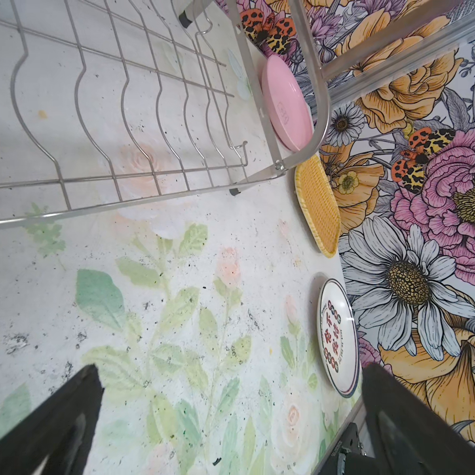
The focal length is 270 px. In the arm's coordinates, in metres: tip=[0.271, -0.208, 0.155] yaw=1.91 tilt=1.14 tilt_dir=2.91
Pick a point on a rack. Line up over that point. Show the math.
Rack: pixel (64, 104)
Where the gripper would land: (66, 369)
Error right in the picture: about -0.044 m
Error up in the picture: about 0.180 m
Picture right, in the arm's axes = (cos(yaw), sin(yaw)) = (cos(1.91), sin(1.91)) = (-0.333, 0.943)
Picture up, in the arm's axes = (-sin(yaw), cos(yaw)) = (-0.943, -0.333)
Move = error right * picture right + error up * picture up = -0.044 * (-0.333, 0.943) + 0.180 * (-0.943, -0.333) = (-0.155, -0.101) m
Target = tip + move = (0.271, -0.208) + (-0.155, -0.101) = (0.116, -0.309) m
Length of the move = sqrt((-0.155)^2 + (-0.101)^2) = 0.185 m
Lined up before moving (within 0.02 m)? 0.185 >= 0.02, so no
